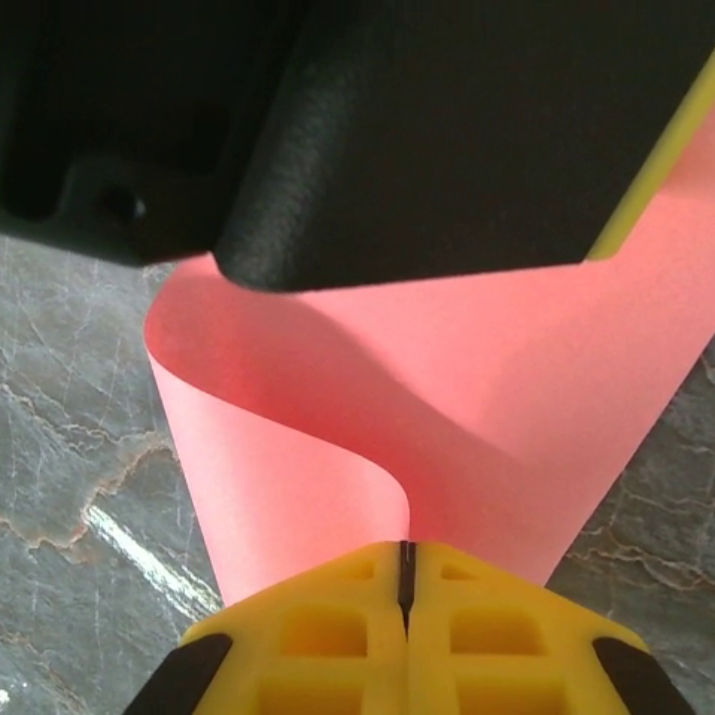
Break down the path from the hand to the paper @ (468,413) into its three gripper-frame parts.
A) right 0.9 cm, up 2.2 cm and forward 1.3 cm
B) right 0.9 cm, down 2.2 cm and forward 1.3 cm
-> A) right 0.9 cm, up 2.2 cm and forward 1.3 cm
